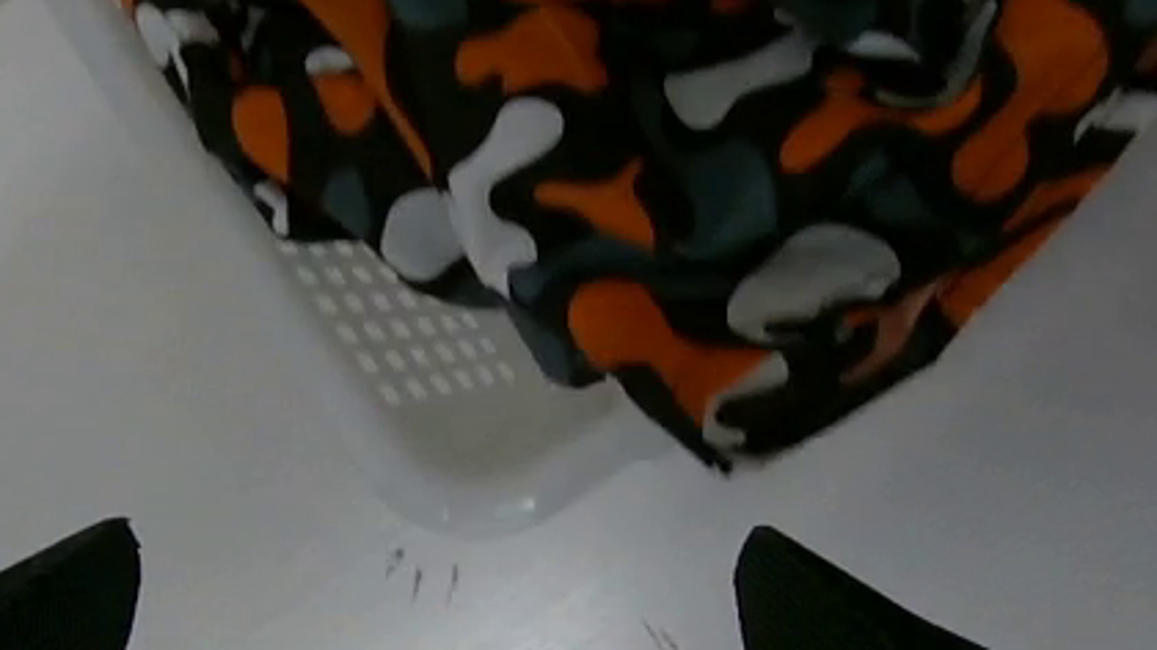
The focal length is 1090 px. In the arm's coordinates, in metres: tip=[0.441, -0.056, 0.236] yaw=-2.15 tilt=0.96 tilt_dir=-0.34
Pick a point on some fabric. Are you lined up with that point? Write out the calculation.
Fabric: pixel (717, 64)
Going straight down, the gripper lands at: (679, 497)
Offset right in the picture ≈ 0.028 m
Offset up in the picture ≈ 0.100 m
Picture right, in the arm's axes = (cos(yaw), sin(yaw)) = (cos(-2.15), sin(-2.15)) = (-0.547, -0.837)
Picture up, in the arm's axes = (-sin(yaw), cos(yaw)) = (0.837, -0.547)
Move = offset right × picture right + offset up × picture up = 0.028 × (-0.547, -0.837) + 0.100 × (0.837, -0.547) = (0.068, -0.078) m
New position = tip + move = (0.441, -0.056) + (0.068, -0.078) = (0.509, -0.134) m
Distance to move = √(0.068² + (-0.078)²) = 0.103 m
Lined up (within 0.02 m)? 0.103 ≥ 0.02, so no
